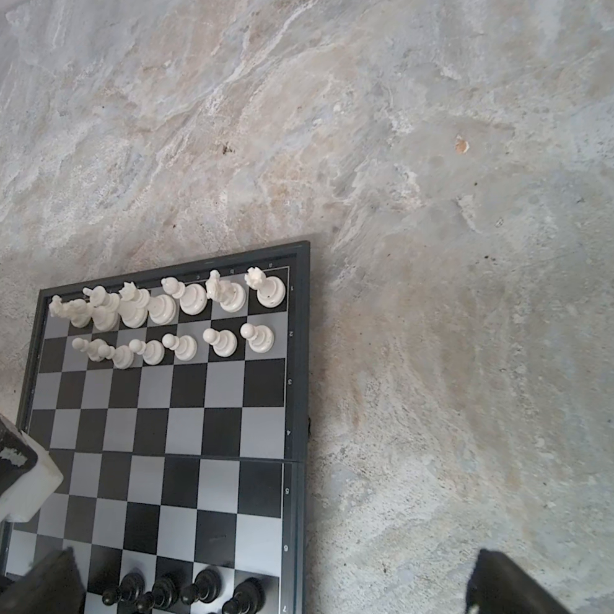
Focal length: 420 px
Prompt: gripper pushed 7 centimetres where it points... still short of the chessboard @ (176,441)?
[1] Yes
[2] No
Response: [1]

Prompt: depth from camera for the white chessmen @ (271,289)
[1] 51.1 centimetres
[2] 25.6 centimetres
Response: [2]

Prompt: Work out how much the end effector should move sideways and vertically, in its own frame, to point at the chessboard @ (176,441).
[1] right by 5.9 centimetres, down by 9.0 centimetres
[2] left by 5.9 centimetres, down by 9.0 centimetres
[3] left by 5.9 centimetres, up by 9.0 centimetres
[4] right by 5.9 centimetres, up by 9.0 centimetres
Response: [2]

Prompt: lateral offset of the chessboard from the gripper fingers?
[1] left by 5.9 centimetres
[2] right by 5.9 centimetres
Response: [1]

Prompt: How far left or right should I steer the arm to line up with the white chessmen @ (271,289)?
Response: Right by 0.2 centimetres

